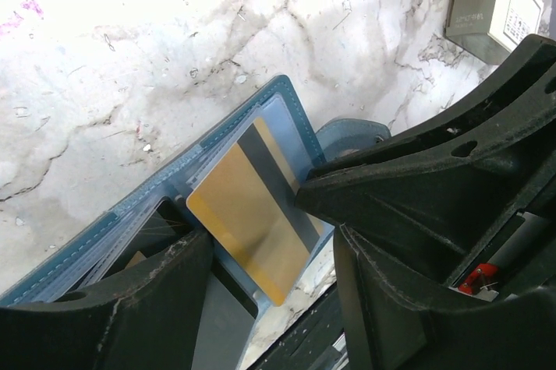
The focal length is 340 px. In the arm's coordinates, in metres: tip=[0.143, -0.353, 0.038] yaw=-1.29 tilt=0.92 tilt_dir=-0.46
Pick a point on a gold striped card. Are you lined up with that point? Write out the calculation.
Gold striped card: at (239, 202)
Spot straight below the gripper: (254, 225)
Gap right in the image ≈ -0.008 m
Gap up in the image ≈ 0.013 m
Image right, in the arm's axes = (cos(yaw), sin(yaw)) = (cos(-1.29), sin(-1.29)) = (0.277, -0.961)
Image up, in the arm's axes = (-sin(yaw), cos(yaw)) = (0.961, 0.277)
Move = gap right * image right + gap up * image up = -0.008 * (0.277, -0.961) + 0.013 * (0.961, 0.277) = (0.010, 0.011) m
Goal = tip + move = (0.143, -0.353) + (0.010, 0.011) = (0.153, -0.342) m
Distance to move = sqrt(0.010^2 + 0.011^2) = 0.015 m
Lined up (within 0.02 m)? 0.015 < 0.02, so yes
